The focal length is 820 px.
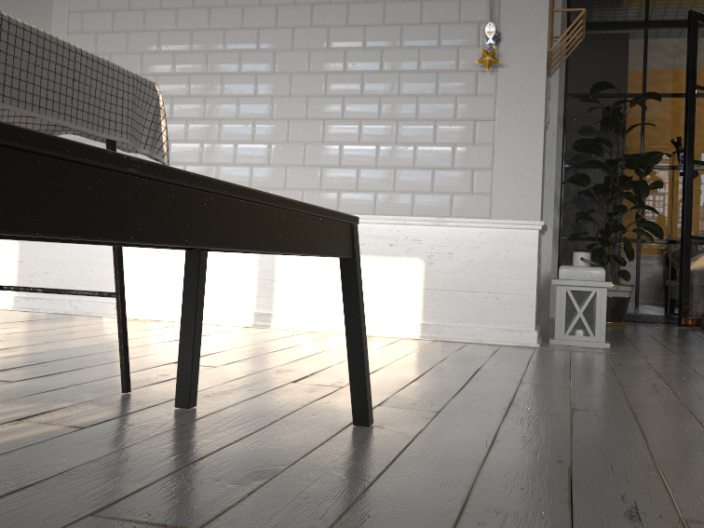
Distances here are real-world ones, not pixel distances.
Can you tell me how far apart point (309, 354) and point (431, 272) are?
3.57 ft

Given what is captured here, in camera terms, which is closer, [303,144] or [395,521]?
[395,521]

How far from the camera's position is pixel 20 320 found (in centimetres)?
397

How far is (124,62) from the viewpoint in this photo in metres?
4.46

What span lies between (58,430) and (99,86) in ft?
2.43

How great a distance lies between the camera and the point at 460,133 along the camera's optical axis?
3981 mm

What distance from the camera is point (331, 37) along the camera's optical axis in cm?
416

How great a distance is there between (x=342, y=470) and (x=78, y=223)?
0.79 m

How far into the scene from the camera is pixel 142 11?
4.44 meters

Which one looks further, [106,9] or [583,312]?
[106,9]

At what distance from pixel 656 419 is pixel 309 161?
2481 millimetres

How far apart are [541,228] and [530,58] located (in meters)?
0.82

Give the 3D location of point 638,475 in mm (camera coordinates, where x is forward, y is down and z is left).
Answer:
(1498, 381, -516)

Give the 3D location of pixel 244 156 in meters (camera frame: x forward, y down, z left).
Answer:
(4.27, -0.56, 0.56)

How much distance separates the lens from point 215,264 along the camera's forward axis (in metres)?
4.33

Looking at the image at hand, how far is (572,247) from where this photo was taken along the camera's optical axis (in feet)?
21.5

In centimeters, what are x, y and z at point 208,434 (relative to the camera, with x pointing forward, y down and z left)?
(167, 34, 29)

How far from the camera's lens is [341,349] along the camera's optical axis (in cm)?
337

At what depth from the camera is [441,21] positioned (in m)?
4.02

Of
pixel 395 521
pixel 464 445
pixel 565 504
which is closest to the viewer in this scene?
pixel 395 521

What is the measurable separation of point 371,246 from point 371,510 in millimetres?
2947

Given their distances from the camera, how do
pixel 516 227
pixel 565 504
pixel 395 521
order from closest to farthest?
pixel 395 521 < pixel 565 504 < pixel 516 227
